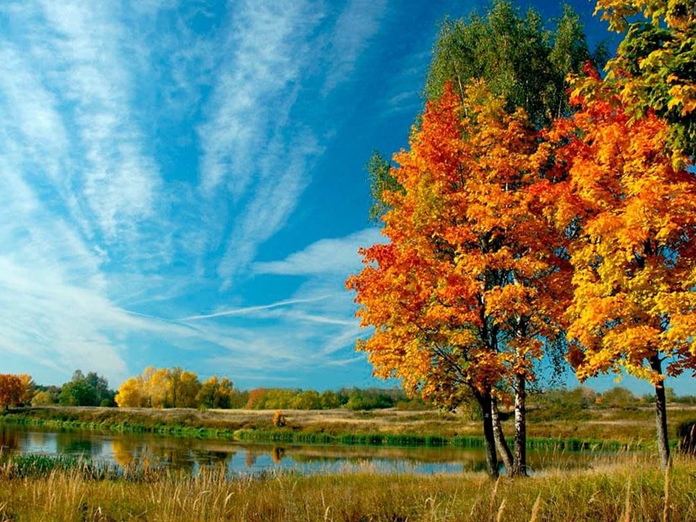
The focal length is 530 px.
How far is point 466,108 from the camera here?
20.4m

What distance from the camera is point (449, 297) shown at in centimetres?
1565

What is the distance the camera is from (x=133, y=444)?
145 feet

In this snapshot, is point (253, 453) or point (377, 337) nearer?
point (377, 337)

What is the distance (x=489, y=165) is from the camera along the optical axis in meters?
17.4

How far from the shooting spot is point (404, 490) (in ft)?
37.5

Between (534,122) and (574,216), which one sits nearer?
(574,216)

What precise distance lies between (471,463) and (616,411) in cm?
3974

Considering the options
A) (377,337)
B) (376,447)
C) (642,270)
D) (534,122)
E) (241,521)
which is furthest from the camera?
(376,447)

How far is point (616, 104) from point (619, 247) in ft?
14.6

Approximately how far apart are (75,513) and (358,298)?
1030 centimetres

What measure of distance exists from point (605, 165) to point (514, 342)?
5801 mm

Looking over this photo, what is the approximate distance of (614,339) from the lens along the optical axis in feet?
45.3

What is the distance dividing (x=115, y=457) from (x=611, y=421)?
155ft

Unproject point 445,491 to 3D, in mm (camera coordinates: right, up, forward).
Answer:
(1981, -4670, 10818)

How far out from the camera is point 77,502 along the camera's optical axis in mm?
8877

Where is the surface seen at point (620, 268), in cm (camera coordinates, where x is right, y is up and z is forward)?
(704, -20, 1399)

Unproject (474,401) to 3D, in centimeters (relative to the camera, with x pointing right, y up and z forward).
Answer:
(504, -561, 2131)

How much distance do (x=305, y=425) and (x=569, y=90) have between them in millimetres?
50673

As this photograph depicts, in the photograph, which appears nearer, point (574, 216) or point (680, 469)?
point (680, 469)

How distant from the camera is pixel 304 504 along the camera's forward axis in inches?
373

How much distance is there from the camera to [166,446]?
139 ft

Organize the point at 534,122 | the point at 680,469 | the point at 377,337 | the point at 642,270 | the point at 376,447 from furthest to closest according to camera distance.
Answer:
the point at 376,447 → the point at 534,122 → the point at 377,337 → the point at 642,270 → the point at 680,469
